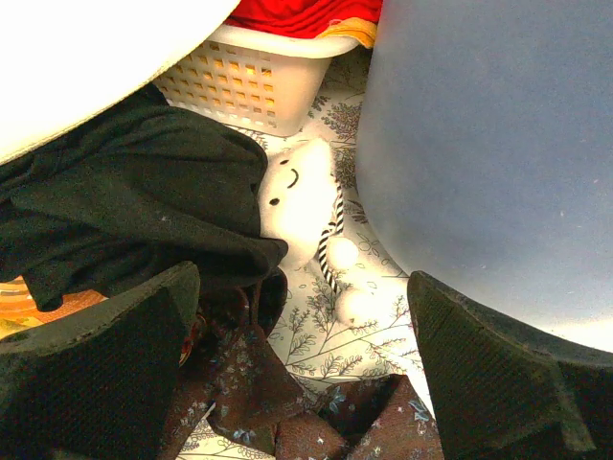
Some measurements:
**From the camera, how far is pixel (304,314) in metres? Answer in JSON.**
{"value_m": 0.240}

**How much farther into the scene does pixel (470,238) lie than pixel (567,146) in metres? Answer in JSON.**
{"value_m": 0.049}

**Give me the direct distance from pixel (593,103) to pixel (304,314). Report lengths in metres. Answer in JSON.**
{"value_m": 0.180}

**Would you say pixel (510,351) is behind pixel (398,382), depth-wise, from the camera's view? Answer in JSON.**
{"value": false}

**Quick one: depth of pixel (593,103) in metres? Answer in JSON.**
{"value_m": 0.111}

**depth from camera for pixel (118,336)
Report lengths in metres. Answer in JSON.**
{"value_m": 0.088}

